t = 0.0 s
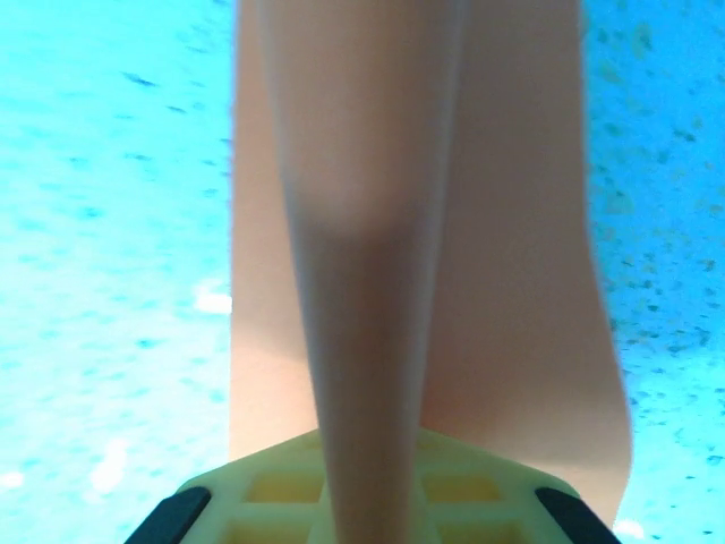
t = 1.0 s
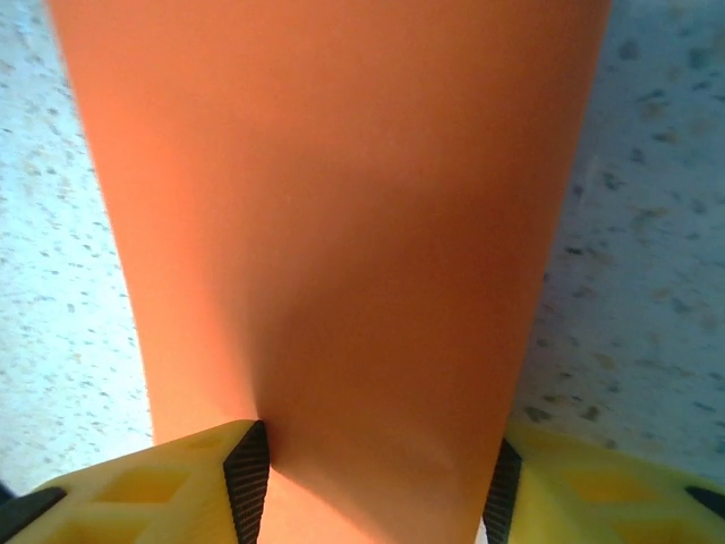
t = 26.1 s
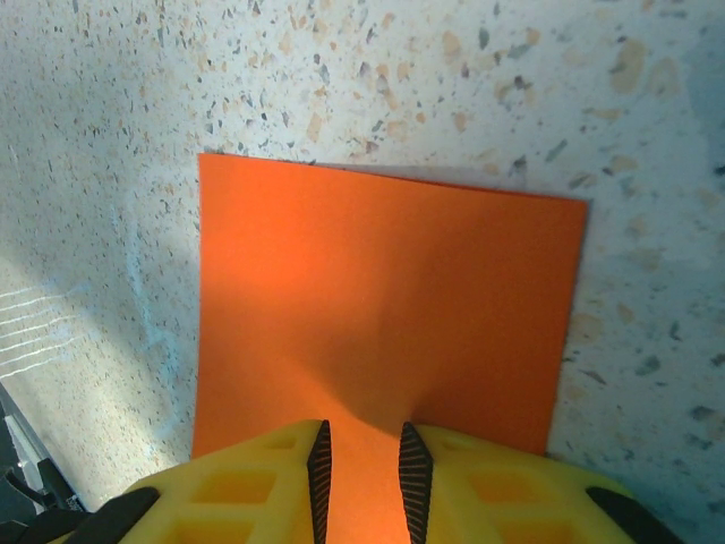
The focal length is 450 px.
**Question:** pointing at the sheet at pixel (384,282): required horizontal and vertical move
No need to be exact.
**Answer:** 0.00 meters right and 0.03 meters up.

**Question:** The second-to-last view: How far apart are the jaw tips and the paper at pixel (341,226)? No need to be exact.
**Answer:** 0.05 meters.

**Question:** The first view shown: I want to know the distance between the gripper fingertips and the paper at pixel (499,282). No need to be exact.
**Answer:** 0.04 meters.

